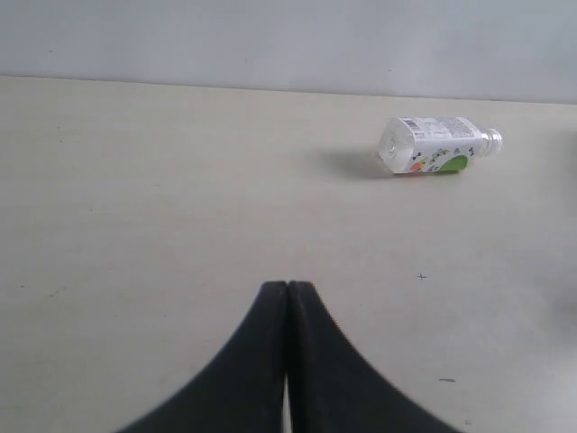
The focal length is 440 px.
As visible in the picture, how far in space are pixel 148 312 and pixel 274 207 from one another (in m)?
0.177

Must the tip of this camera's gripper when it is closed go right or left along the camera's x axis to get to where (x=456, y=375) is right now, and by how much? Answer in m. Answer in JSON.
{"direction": "right", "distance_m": 0.133}

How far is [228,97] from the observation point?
64.4 cm

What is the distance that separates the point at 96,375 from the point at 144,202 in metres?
0.180

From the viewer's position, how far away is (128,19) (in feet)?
1.855

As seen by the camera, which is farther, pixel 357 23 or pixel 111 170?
pixel 357 23

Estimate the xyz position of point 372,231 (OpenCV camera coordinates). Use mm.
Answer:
(92, 37, 473)

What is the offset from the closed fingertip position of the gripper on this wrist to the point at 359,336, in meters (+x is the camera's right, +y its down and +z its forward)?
(0.058, 0.083, 0.245)

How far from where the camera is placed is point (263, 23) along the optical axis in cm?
62.1

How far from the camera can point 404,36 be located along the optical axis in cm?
70.1

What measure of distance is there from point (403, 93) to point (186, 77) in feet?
1.228

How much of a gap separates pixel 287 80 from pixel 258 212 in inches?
12.04

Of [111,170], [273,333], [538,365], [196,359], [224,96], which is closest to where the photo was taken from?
[273,333]

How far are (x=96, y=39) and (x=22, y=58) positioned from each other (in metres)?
0.093

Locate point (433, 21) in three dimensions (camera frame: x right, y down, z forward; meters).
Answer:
(0.228, -0.273, 0.699)

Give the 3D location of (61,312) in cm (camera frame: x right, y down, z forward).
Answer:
(-16.5, 8.5, 32.9)

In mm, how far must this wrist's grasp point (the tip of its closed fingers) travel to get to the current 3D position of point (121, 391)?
228

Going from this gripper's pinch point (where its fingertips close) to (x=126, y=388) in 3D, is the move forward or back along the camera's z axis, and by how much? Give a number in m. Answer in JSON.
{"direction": "forward", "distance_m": 0.177}

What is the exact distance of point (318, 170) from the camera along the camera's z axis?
543 mm

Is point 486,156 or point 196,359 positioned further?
point 486,156

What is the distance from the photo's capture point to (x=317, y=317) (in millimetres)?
95

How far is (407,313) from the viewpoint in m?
0.395

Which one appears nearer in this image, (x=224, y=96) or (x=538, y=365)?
(x=538, y=365)

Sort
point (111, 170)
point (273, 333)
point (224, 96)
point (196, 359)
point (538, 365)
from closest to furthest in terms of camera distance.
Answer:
point (273, 333) < point (196, 359) < point (538, 365) < point (111, 170) < point (224, 96)

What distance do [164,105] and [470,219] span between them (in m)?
0.411

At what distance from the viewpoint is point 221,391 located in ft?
0.224

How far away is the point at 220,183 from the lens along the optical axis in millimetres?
485
